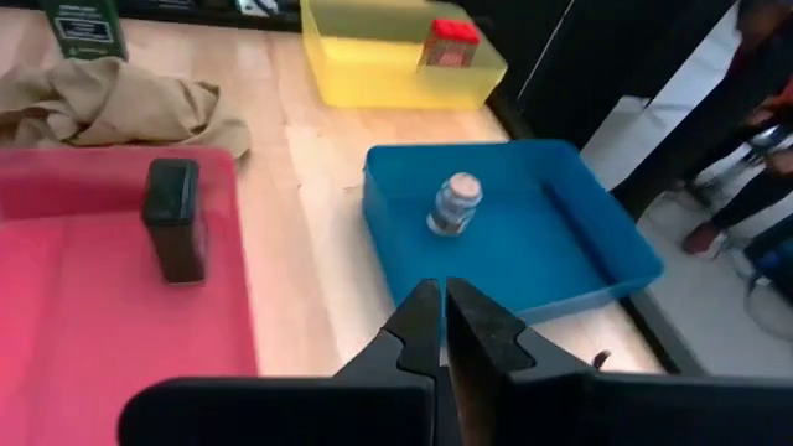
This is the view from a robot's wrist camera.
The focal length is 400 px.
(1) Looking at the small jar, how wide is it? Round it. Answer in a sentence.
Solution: The real width of the small jar is roughly 0.04 m.
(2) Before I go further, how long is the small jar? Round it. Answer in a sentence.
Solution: In the real world, the longest dimension of the small jar is about 0.07 m.
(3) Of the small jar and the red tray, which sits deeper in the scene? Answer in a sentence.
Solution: Of the pair the small jar and the red tray, the one farther out is the small jar.
